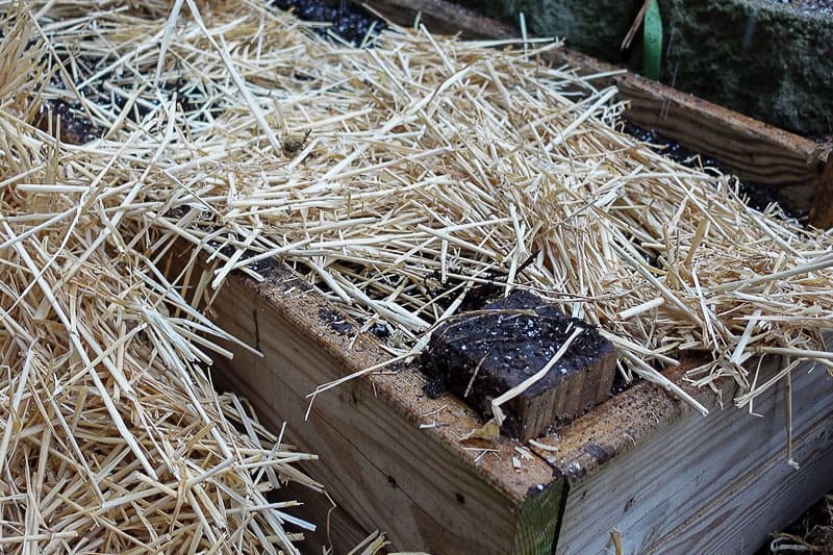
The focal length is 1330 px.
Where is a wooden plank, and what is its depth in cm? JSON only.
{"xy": [380, 433], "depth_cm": 102.8}
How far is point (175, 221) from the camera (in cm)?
117.4
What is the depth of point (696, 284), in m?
1.07
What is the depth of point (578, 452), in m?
0.94
